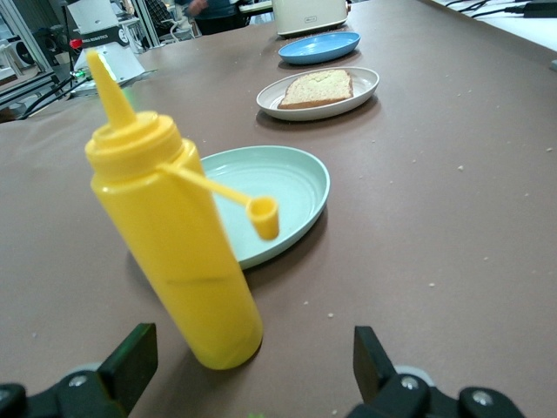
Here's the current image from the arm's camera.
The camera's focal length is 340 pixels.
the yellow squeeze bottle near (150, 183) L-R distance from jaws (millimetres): 40 to the left
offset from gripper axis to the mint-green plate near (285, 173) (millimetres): 18 to the right / 75 up
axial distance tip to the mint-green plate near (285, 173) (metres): 0.217
